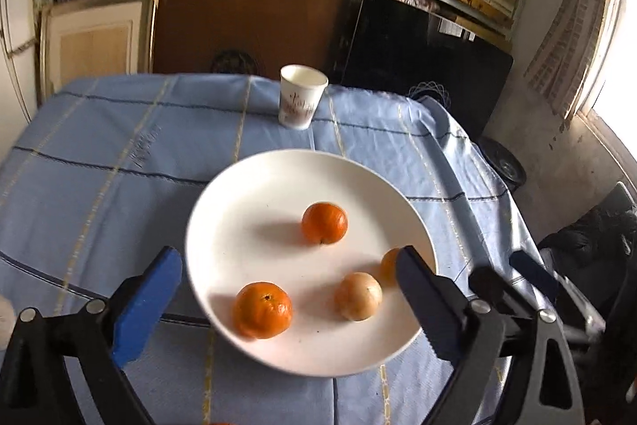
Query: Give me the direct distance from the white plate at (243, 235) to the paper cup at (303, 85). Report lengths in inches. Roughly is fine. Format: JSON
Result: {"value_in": 9}
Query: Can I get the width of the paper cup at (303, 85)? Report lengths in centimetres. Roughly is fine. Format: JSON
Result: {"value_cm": 6}
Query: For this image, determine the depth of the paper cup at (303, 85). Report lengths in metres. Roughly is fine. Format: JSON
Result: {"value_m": 0.37}
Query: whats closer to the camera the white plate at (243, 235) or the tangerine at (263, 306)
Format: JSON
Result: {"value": "tangerine"}
